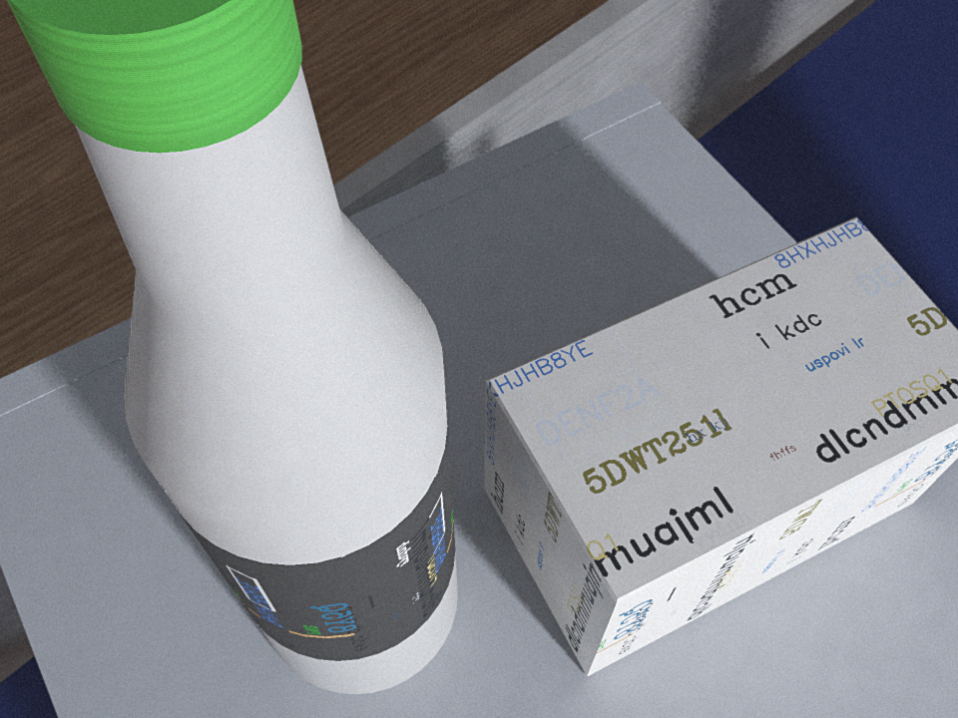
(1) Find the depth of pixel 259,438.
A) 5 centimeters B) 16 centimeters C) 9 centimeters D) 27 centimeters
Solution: B
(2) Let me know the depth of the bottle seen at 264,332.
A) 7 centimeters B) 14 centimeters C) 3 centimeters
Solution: B
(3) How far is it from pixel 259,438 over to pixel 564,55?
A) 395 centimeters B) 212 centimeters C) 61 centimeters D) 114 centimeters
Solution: C
